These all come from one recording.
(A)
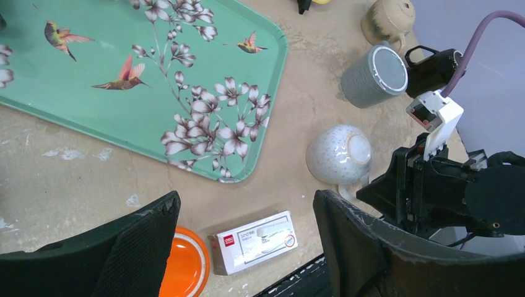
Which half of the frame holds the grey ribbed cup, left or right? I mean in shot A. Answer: right
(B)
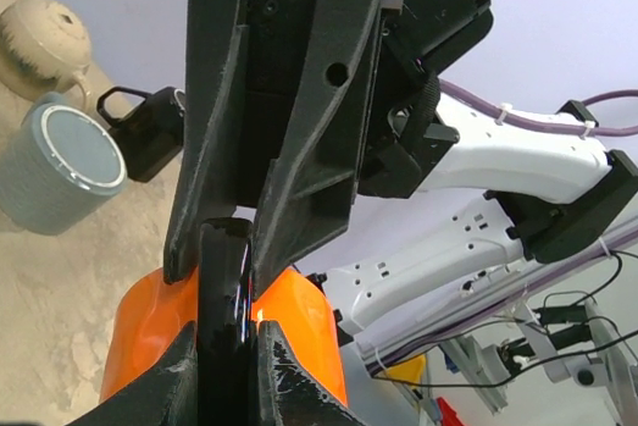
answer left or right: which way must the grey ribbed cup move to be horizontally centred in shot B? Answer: right
